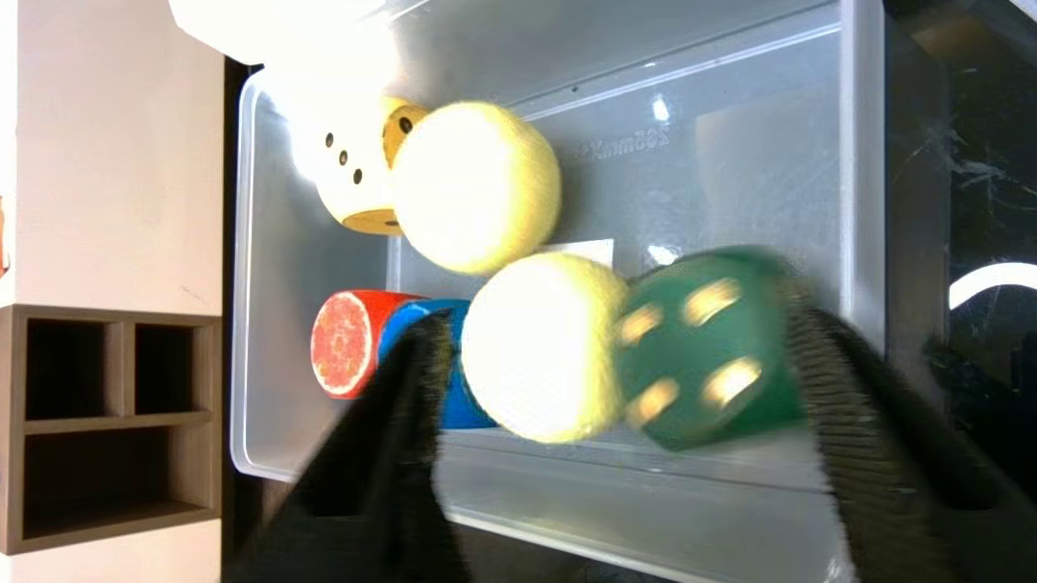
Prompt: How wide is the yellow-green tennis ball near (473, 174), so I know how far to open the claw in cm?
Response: About 6.2 cm, judging by the image.

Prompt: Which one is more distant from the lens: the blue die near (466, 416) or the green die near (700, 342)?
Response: I'd go with the blue die.

